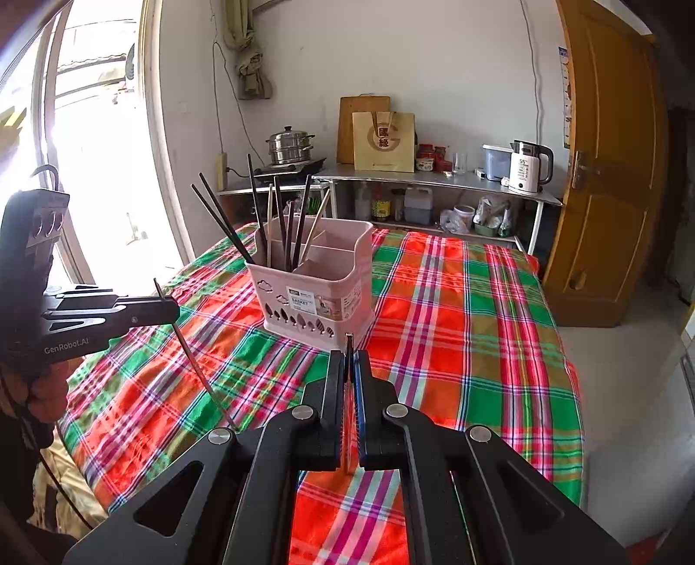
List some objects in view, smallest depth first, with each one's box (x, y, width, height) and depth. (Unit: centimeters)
- pink plastic basket: [247, 218, 127, 133]; 28.9 cm
- plaid tablecloth: [60, 230, 522, 334]; 33.9 cm
- white electric kettle: [509, 140, 44, 54]; 85.3 cm
- clear plastic container: [482, 145, 31, 37]; 106.7 cm
- beige paper bag: [352, 112, 63, 61]; 118.4 cm
- wooden cutting board: [336, 95, 55, 69]; 148.9 cm

